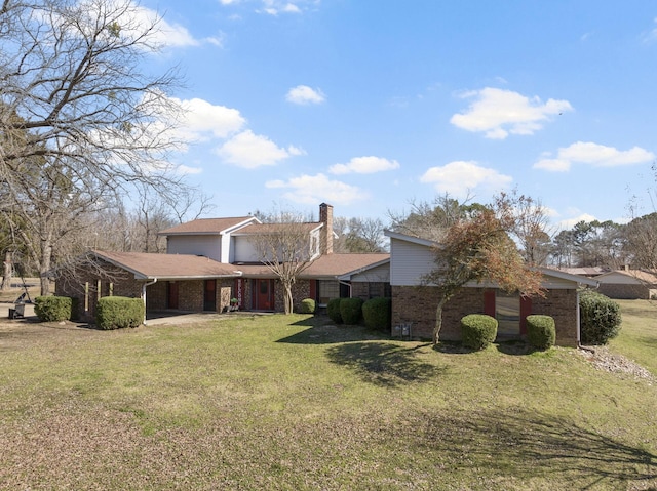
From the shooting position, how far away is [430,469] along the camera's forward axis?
21.6 ft

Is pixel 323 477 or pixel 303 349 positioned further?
pixel 303 349

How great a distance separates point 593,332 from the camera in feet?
51.2

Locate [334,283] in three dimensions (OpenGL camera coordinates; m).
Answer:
(0.33, -2.20, -23.52)

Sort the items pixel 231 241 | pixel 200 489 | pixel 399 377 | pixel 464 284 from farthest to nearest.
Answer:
pixel 231 241
pixel 464 284
pixel 399 377
pixel 200 489

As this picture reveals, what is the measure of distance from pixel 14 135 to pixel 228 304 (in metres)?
15.4

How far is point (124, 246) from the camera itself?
4169cm

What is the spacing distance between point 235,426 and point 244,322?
12.9 metres

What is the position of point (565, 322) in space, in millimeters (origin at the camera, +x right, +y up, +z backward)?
(8498, -2765, -14594)

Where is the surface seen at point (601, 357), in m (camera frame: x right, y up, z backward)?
(9.50, -3.90, -14.16)

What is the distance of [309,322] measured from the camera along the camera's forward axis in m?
20.4

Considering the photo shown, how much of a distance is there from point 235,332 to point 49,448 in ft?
36.6

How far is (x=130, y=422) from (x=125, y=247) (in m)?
39.0

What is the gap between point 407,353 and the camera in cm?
1383

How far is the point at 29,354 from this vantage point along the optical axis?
13.1 m

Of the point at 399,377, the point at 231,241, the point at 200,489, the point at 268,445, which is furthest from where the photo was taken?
the point at 231,241

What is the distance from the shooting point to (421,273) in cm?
1576

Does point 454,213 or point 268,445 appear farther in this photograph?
point 454,213

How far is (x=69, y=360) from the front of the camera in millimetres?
12500

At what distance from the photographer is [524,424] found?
28.7 feet

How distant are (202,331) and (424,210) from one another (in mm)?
31573

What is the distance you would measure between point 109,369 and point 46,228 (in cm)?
1016

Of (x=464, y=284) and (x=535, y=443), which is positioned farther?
(x=464, y=284)
